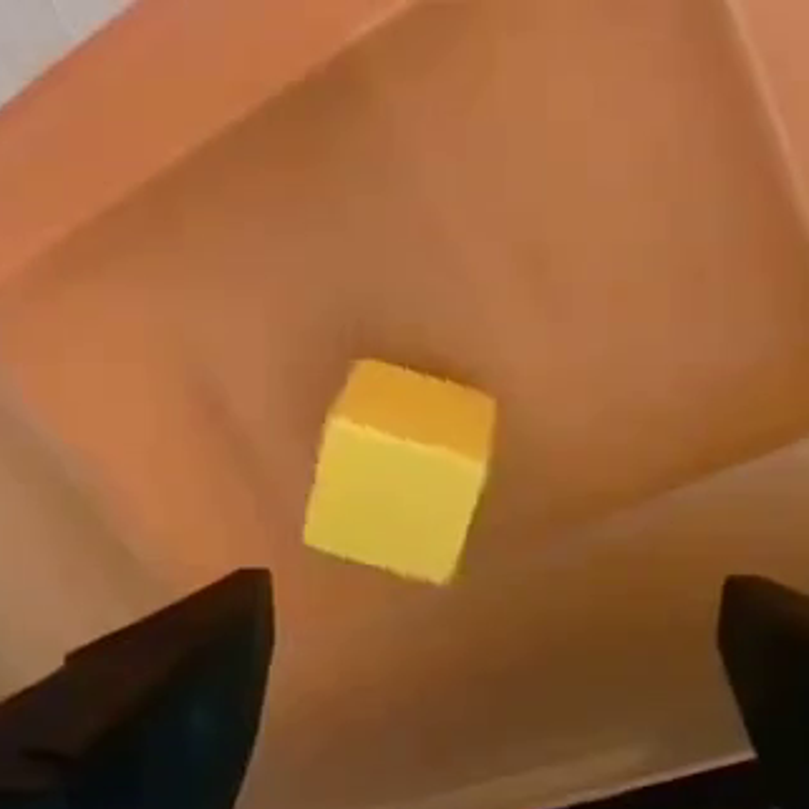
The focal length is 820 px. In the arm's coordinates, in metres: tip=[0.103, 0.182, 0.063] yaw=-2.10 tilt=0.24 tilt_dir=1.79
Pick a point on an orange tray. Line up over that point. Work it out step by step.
Orange tray: pixel (636, 210)
Where the gripper would land: (544, 375)
Offset right in the picture ≈ 0.015 m
Offset up in the picture ≈ 0.034 m
Picture right, in the arm's axes = (cos(yaw), sin(yaw)) = (cos(-2.10), sin(-2.10)) = (-0.505, -0.863)
Picture up, in the arm's axes = (-sin(yaw), cos(yaw)) = (0.863, -0.505)
Move = offset right · picture right + offset up · picture up = 0.015 · (-0.505, -0.863) + 0.034 · (0.863, -0.505) = (0.022, -0.030) m
Goal = tip + move = (0.103, 0.182) + (0.022, -0.030) = (0.125, 0.152) m
Distance to move = √(0.022² + (-0.030)²) = 0.037 m
Lined up to begin with (within 0.02 m)? 0.037 ≥ 0.02, so no
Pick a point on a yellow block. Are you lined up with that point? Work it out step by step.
Yellow block: pixel (407, 444)
Where the gripper would land: (544, 375)
Offset right in the picture ≈ -0.022 m
Offset up in the picture ≈ 0.000 m
Picture right, in the arm's axes = (cos(yaw), sin(yaw)) = (cos(-2.10), sin(-2.10)) = (-0.505, -0.863)
Picture up, in the arm's axes = (-sin(yaw), cos(yaw)) = (0.863, -0.505)
Move = offset right · picture right + offset up · picture up = -0.022 · (-0.505, -0.863) + 0.000 · (0.863, -0.505) = (0.011, 0.019) m
Goal = tip + move = (0.103, 0.182) + (0.011, 0.019) = (0.114, 0.201) m
Distance to move = √(0.011² + 0.019²) = 0.022 m
Lined up (within 0.02 m)? 0.022 ≥ 0.02, so no
